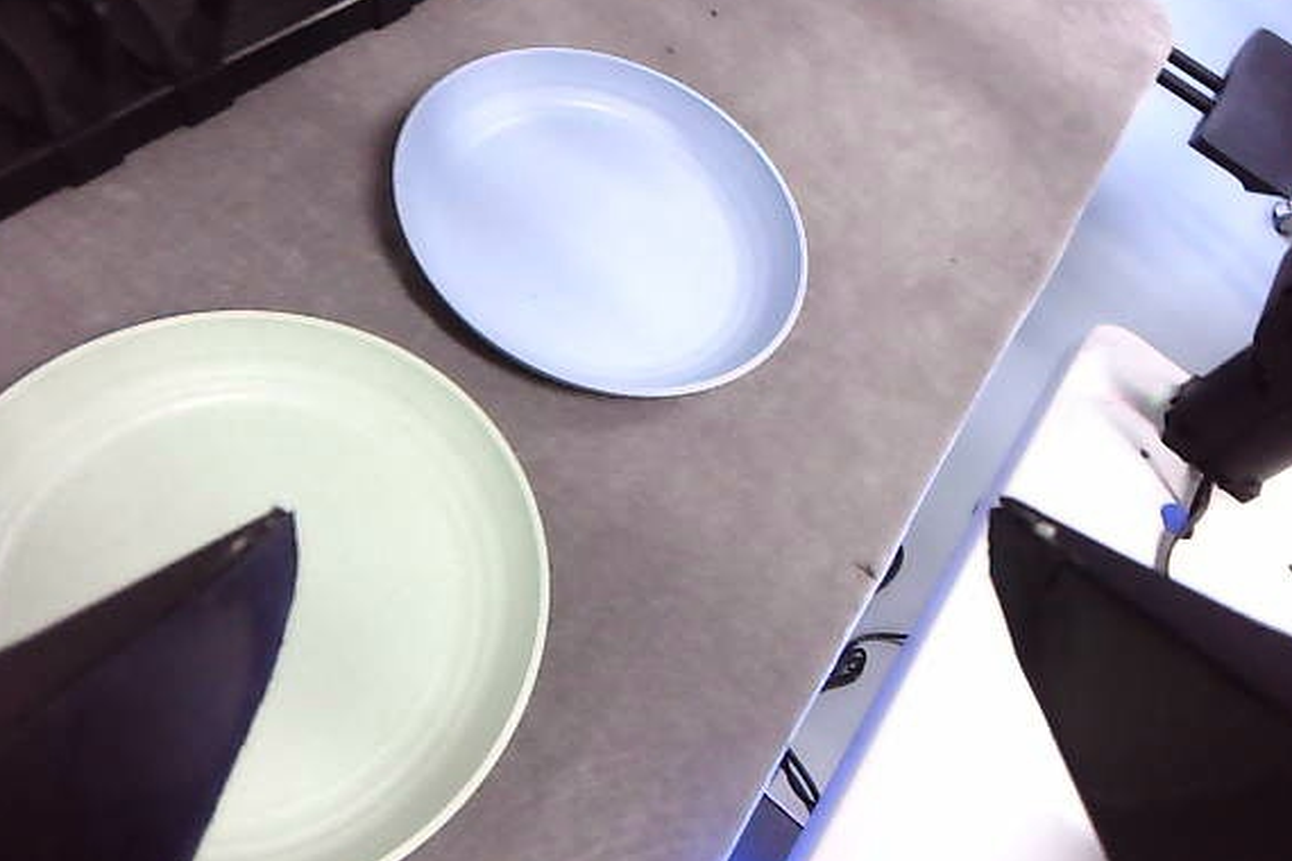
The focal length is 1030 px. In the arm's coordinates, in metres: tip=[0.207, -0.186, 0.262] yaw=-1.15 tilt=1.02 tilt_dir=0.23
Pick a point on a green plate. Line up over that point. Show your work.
Green plate: pixel (391, 556)
Going straight down, the gripper lands: below the image
Gap right in the image ≈ -0.022 m
Gap up in the image ≈ 0.100 m
Image right, in the arm's axes = (cos(yaw), sin(yaw)) = (cos(-1.15), sin(-1.15)) = (0.408, -0.913)
Image up, in the arm's axes = (-sin(yaw), cos(yaw)) = (0.913, 0.408)
Move = gap right × image right + gap up × image up = -0.022 × (0.408, -0.913) + 0.100 × (0.913, 0.408) = (0.082, 0.061) m
Target = tip + move = (0.207, -0.186) + (0.082, 0.061) = (0.289, -0.125) m
Length of the move = √(0.082² + 0.061²) = 0.102 m
Lined up already (within 0.02 m)? 0.102 ≥ 0.02, so no
